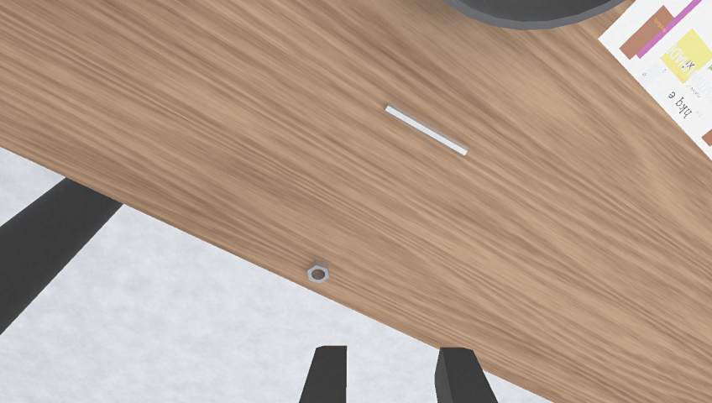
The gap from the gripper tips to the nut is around 0.168 m.
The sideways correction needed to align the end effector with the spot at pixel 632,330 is 0.194 m to the right.
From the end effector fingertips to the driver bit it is 0.140 m.
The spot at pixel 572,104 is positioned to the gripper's right.
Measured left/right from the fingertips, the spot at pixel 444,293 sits 0.051 m to the right.
